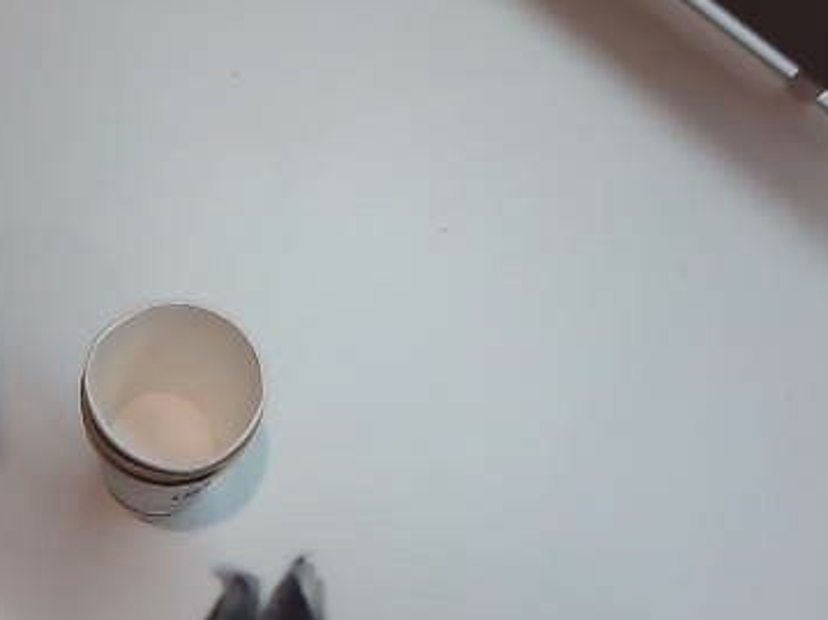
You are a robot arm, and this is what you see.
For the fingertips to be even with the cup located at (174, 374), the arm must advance 317 mm.
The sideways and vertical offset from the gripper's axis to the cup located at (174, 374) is 91 mm to the left and 264 mm down.
